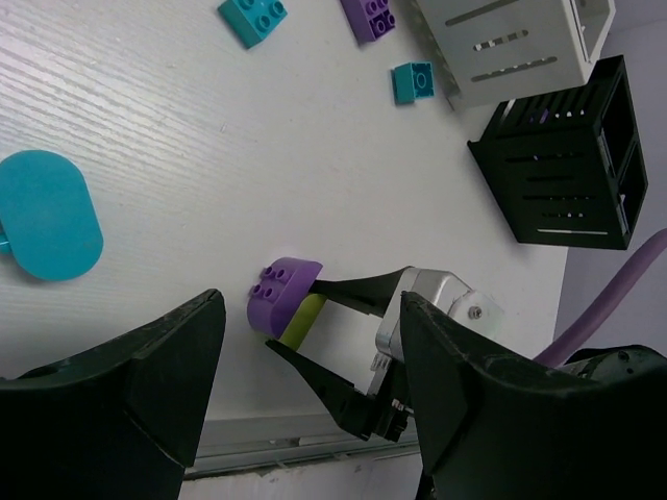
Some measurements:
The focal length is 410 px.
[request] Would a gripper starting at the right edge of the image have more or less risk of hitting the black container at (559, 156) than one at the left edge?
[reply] More.
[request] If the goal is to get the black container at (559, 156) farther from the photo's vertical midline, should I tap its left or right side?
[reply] Left.
